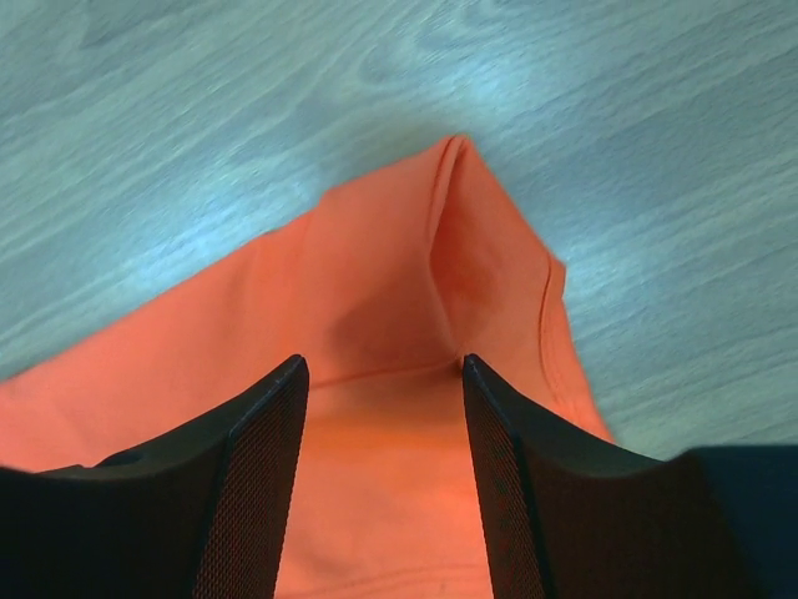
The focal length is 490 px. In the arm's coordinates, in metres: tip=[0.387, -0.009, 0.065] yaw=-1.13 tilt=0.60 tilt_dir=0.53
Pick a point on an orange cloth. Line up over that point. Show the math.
Orange cloth: pixel (417, 268)
Where the gripper would land: (389, 340)
Error right in the picture ≈ 0.009 m
Error up in the picture ≈ 0.024 m
Picture right, in the arm's axes = (cos(yaw), sin(yaw)) = (cos(-1.13), sin(-1.13)) = (0.427, -0.904)
Picture up, in the arm's axes = (-sin(yaw), cos(yaw)) = (0.904, 0.427)
Move = error right * picture right + error up * picture up = 0.009 * (0.427, -0.904) + 0.024 * (0.904, 0.427) = (0.026, 0.002) m
Goal = tip + move = (0.387, -0.009) + (0.026, 0.002) = (0.413, -0.007) m
Length of the move = sqrt(0.026^2 + 0.002^2) = 0.026 m
Lined up before moving (within 0.02 m)? 0.026 >= 0.02, so no
